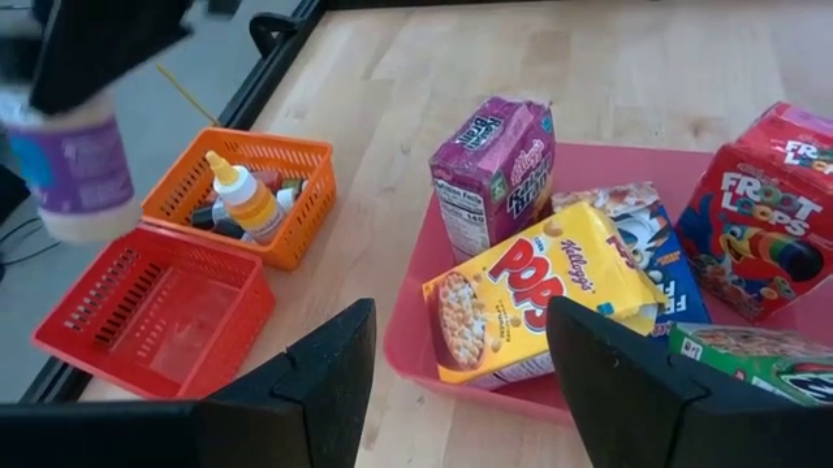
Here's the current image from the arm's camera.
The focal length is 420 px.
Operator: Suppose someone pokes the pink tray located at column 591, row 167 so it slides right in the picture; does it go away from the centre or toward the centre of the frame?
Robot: Away from the centre.
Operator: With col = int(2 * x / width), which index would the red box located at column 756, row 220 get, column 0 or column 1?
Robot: Column 1.
